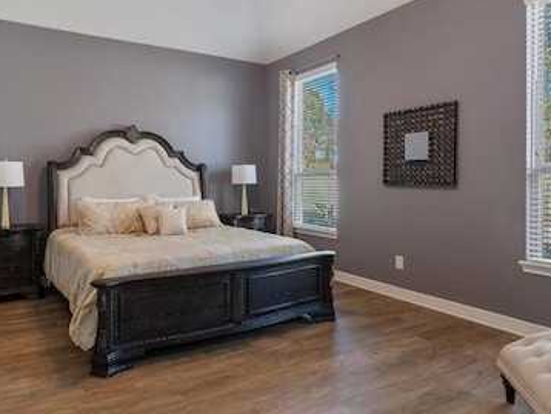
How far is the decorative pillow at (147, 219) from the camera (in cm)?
416.4
